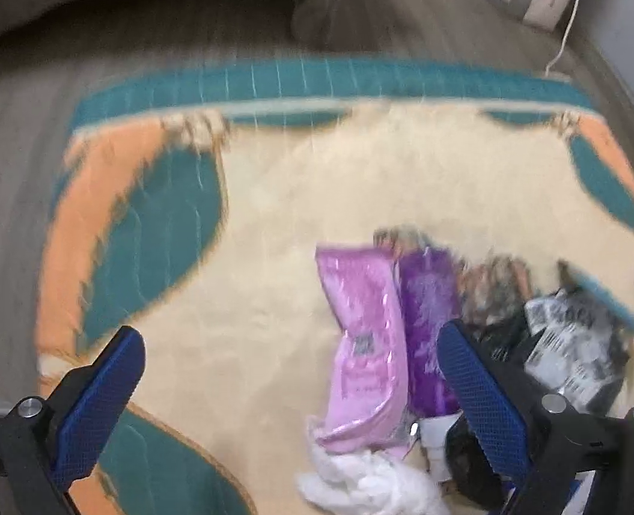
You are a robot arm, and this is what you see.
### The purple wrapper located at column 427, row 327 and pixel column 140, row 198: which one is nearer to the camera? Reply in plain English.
I'd say the purple wrapper located at column 427, row 327.

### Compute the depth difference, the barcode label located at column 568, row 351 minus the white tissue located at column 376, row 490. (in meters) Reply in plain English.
by 0.035 m

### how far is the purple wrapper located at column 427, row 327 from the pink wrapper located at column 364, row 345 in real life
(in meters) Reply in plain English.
I get 0.034 m.

